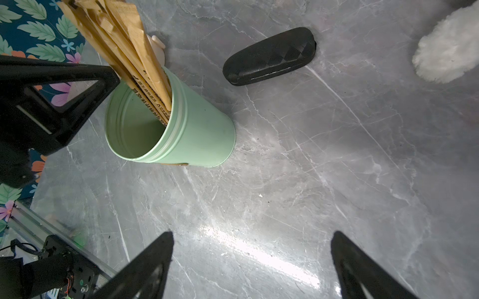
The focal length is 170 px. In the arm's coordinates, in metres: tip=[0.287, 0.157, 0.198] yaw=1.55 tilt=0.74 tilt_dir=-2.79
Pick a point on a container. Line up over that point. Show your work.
Container: at (197, 139)
Going straight down, the gripper lands at: (285, 205)
Offset right in the image: about -0.094 m
Offset up in the image: about 0.082 m
Image right, in the arm's axes = (cos(yaw), sin(yaw)) = (cos(1.55), sin(1.55)) = (0.021, 1.000)
Image up, in the arm's axes = (-sin(yaw), cos(yaw)) = (-1.000, 0.021)
Move = offset right * image right + offset up * image up = -0.094 * (0.021, 1.000) + 0.082 * (-1.000, 0.021) = (-0.084, -0.092) m
Goal = tip + move = (0.287, 0.157) + (-0.084, -0.092) = (0.203, 0.065) m
Distance to move = sqrt((-0.084)^2 + (-0.092)^2) = 0.125 m
Lined up already (within 0.02 m)? 0.125 >= 0.02, so no
